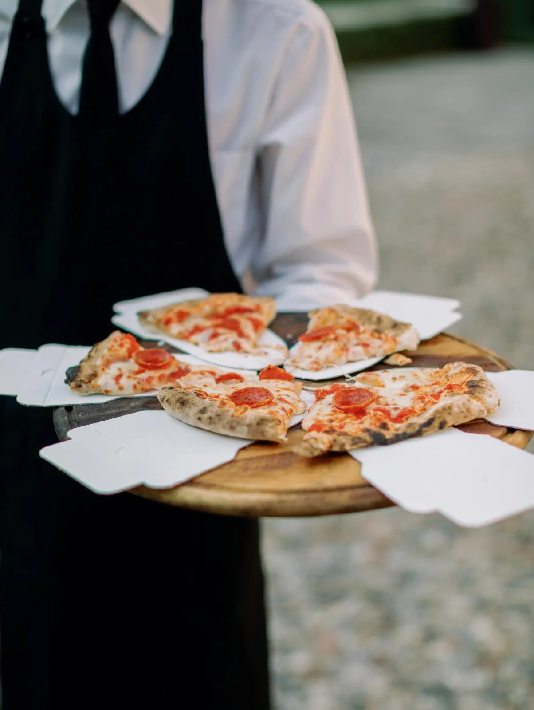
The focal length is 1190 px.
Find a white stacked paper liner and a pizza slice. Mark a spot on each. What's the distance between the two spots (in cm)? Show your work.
White stacked paper liner: pixel (142, 452), depth: about 95.6 cm
Pizza slice: pixel (395, 406), depth: about 102.1 cm
Offset in the image plane: about 21.4 cm
Depth offset = 102.1 - 95.6 = 6.5 cm
Straight-line distance = sqrt(offset in the image plane^2 + depth offset^2) = sqrt(21.4^2 + 6.5^2) = 22.4 cm
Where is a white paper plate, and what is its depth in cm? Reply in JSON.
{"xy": [202, 353], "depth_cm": 117.2}
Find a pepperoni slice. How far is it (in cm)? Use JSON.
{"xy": [251, 397], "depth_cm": 103.3}
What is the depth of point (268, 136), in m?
1.328
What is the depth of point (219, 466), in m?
0.944
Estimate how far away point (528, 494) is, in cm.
88.6
